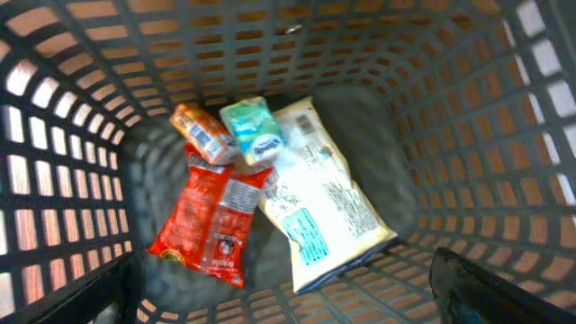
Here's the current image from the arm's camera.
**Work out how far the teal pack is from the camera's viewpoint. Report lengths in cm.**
32.4

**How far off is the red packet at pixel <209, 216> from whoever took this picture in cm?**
31.0

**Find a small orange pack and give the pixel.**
<202, 133>

